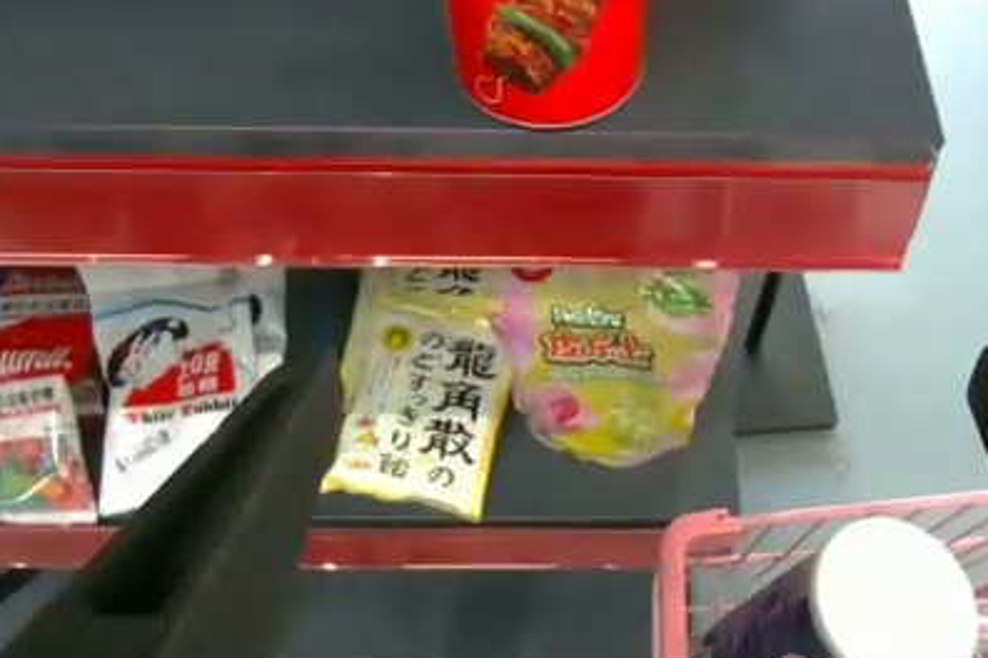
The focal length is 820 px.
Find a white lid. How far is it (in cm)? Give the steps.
Location: (894, 591)
Edge pixels: (812, 605), (974, 605)
Span in the image = 974 - 812 = 162 px
Actual span ≈ 6.4 cm
Distance from the camera = focal length × actual span / span in the image = 820 × 6.4 / 162 = 32.4 cm
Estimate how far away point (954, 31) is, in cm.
162.7
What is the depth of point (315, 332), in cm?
71.7
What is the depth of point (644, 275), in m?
0.52
